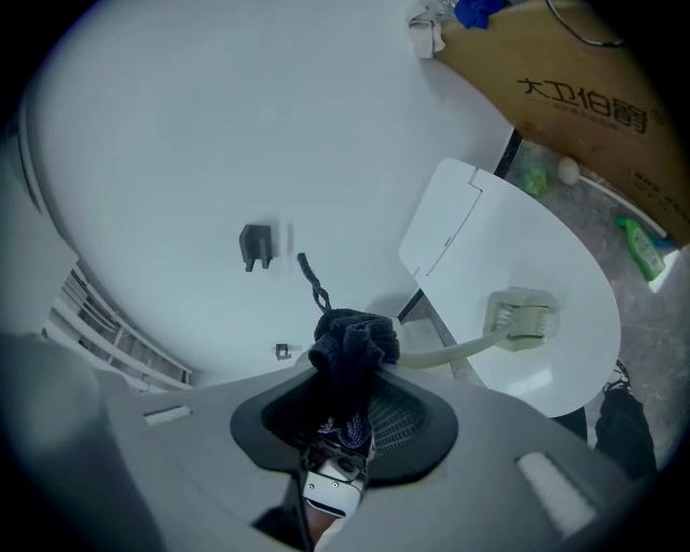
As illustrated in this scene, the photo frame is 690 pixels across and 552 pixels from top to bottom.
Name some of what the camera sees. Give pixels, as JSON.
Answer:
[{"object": "white toilet lid", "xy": [561, 270]}, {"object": "brush handle", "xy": [444, 352]}]

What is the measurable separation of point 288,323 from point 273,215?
823 millimetres

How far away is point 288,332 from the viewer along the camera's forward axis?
1224 mm

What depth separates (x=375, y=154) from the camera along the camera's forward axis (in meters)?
0.457

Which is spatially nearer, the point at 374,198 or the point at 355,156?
the point at 355,156

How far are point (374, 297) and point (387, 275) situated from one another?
205mm

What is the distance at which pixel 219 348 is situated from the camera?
1267 mm

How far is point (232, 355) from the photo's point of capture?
140.5cm

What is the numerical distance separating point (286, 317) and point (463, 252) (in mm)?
1055

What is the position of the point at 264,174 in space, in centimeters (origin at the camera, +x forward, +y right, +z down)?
(44.1, -26.2, -34.4)

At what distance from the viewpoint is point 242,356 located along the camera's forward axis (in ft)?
4.752

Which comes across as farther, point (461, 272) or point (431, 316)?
point (431, 316)

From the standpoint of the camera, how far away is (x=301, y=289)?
35.07 inches

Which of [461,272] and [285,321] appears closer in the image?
[461,272]

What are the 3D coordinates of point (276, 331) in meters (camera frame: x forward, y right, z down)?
(1.187, -0.539, 0.405)

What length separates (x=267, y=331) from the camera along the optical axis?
1.166 metres

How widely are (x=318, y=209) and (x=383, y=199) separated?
0.836 feet

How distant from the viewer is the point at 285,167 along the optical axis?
0.442 m
